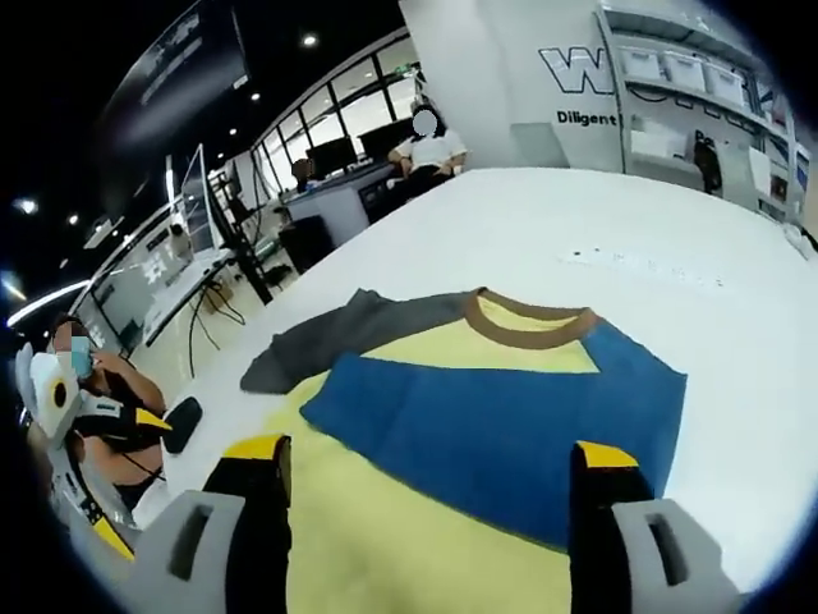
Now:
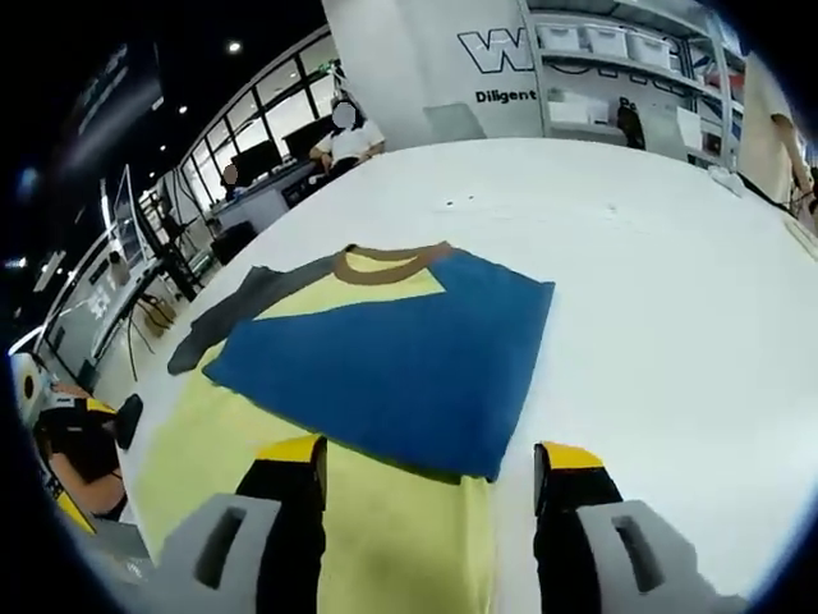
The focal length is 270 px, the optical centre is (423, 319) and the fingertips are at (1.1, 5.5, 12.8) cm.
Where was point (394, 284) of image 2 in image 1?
[540, 352]
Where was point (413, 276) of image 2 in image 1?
[563, 347]
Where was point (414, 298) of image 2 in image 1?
[566, 375]
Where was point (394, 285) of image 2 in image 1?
[540, 353]
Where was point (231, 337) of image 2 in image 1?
[335, 372]
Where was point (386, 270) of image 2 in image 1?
[531, 332]
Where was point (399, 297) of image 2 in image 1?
[548, 370]
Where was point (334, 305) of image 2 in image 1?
[470, 363]
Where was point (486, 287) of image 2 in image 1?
[635, 372]
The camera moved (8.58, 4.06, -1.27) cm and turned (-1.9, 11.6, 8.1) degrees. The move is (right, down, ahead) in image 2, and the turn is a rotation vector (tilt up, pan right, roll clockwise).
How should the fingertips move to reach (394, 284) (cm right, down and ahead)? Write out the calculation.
Same point in image 1: (540, 352)
Lens distortion: too large to triangulate
Estimated depth ≈ 24.1 cm
Right of the camera = (x - centre x) × depth / focal length = (394 - 423) × 24.1 / 270 = -2.6 cm
Down from the camera = (y - centre y) × depth / focal length = (284 - 319) × 24.1 / 270 = -3.1 cm
Offset = (right, down, depth) - fingertips = (-2.6, -3.1, 24.1) - (1.1, 5.5, 12.8) = (-3.7, -8.6, 11.3) cm
Would the fingertips close on that exact spot? no
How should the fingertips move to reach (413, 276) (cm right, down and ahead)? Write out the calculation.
Same point in image 1: (563, 347)
Lens distortion: too large to triangulate
Estimated depth ≈ 24.0 cm
Right of the camera = (x - centre x) × depth / focal length = (413 - 423) × 24.0 / 270 = -0.9 cm
Down from the camera = (y - centre y) × depth / focal length = (276 - 319) × 24.0 / 270 = -3.8 cm
Offset = (right, down, depth) - fingertips = (-0.9, -3.8, 24.0) - (1.1, 5.5, 12.8) = (-2.0, -9.3, 11.2) cm
Would the fingertips close on that exact spot? no
